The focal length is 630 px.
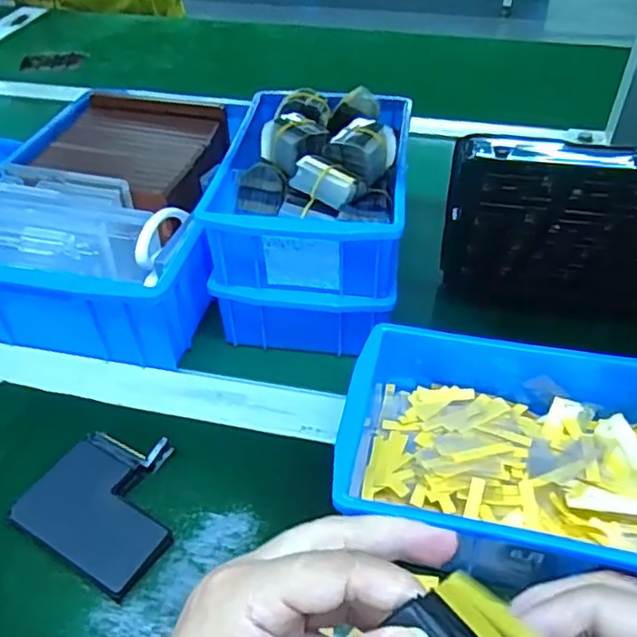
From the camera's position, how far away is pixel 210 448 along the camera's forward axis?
412 mm

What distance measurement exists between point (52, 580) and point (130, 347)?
0.539 ft

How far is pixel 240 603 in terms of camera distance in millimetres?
199

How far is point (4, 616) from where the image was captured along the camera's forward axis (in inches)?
13.17

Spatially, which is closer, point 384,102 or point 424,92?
point 384,102

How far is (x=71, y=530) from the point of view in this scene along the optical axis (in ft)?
1.148

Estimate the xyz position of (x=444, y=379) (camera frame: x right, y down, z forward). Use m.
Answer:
(0.086, 0.042, 0.427)

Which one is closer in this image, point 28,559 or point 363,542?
point 363,542

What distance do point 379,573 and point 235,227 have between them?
25.4 cm

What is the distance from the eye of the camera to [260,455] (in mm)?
408

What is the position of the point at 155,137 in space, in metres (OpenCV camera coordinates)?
(-0.279, -0.308, 1.069)

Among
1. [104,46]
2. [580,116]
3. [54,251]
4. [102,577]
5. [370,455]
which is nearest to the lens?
[102,577]

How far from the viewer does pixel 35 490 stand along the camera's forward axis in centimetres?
37.1

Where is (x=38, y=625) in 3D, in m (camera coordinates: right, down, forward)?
(-0.148, 0.162, 0.331)

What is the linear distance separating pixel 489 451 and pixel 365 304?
0.125m

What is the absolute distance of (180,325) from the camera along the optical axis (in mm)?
458

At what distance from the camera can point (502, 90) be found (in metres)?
0.920

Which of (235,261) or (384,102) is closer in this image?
(235,261)

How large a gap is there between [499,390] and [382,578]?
9.19 inches

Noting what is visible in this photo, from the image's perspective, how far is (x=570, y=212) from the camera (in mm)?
352

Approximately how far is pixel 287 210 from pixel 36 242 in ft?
0.625

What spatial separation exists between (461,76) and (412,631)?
2.946 ft

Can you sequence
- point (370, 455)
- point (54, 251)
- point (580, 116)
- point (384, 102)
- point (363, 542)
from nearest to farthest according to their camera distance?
point (363, 542) → point (370, 455) → point (54, 251) → point (384, 102) → point (580, 116)
